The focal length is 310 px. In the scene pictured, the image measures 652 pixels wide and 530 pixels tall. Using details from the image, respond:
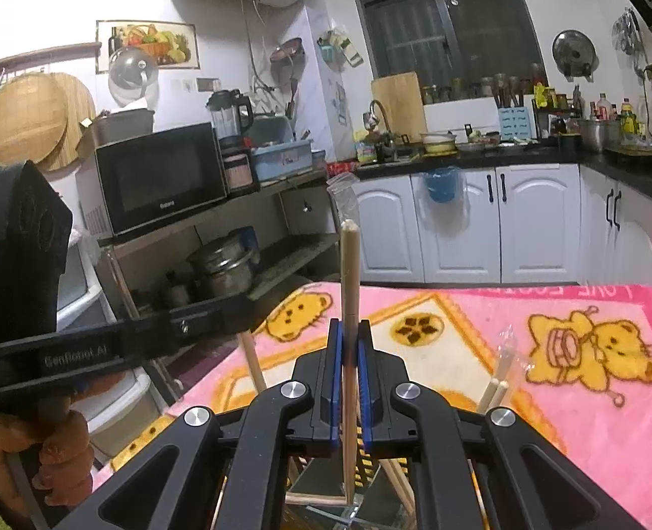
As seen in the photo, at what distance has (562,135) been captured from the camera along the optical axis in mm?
1123

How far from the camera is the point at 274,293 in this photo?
139.7cm

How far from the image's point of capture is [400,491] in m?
0.166

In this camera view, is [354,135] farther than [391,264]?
Yes

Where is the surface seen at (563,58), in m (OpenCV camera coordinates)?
(1.345, -1.190, 1.059)

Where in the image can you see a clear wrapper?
(497, 376)

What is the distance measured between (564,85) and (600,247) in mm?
1099

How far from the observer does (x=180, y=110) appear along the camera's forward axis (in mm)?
1210

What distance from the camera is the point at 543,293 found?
0.453 m

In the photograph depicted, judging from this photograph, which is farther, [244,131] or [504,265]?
[504,265]

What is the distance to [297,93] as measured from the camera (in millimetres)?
1737

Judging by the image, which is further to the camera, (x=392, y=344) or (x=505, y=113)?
(x=505, y=113)

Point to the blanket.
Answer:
(628, 401)

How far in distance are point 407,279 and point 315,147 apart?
98.5 centimetres

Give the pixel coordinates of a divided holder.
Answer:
[353, 511]

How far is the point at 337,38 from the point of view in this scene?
165.2 centimetres

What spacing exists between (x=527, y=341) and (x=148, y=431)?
0.580 metres

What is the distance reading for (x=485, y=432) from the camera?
0.061m

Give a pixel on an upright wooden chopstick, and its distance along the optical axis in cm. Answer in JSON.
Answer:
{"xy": [350, 275], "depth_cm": 10.3}

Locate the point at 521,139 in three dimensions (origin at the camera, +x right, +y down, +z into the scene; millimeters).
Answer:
(1101, -709, 1391)

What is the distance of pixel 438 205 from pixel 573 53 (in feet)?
4.325
